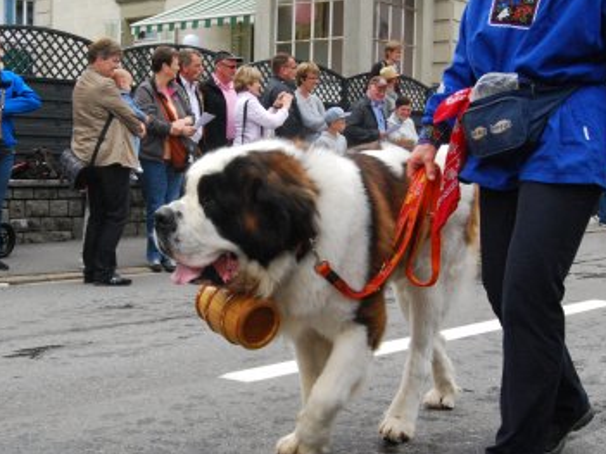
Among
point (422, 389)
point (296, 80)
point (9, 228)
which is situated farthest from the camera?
point (296, 80)

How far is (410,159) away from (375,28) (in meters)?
18.4

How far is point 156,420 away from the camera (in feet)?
15.5

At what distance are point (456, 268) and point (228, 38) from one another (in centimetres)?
2120

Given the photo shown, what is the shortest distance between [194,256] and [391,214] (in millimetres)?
894

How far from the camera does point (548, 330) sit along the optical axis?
3.50 metres

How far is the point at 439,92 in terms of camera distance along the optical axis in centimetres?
407

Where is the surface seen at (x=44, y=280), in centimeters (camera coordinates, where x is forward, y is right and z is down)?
(1033, -254, 52)

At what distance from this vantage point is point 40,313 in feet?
26.7

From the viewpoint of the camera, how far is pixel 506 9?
12.1 feet

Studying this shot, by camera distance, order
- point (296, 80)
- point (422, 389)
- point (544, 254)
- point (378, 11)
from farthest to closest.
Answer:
1. point (378, 11)
2. point (296, 80)
3. point (422, 389)
4. point (544, 254)

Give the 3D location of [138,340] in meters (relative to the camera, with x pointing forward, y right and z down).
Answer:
(6.87, -1.07, 0.74)

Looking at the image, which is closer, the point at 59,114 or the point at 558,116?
the point at 558,116

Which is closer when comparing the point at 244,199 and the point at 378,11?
the point at 244,199

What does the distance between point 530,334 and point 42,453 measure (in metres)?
1.99

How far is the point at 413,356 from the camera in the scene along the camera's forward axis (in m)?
4.49

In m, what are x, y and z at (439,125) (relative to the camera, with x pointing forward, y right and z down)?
(4.00, 0.51, -0.38)

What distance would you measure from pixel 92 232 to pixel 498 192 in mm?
7008

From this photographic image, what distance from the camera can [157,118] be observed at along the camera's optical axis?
1090 centimetres

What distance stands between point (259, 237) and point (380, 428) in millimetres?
1167

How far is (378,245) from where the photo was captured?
13.4ft

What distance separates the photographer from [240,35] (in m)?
24.9

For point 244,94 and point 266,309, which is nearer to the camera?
point 266,309
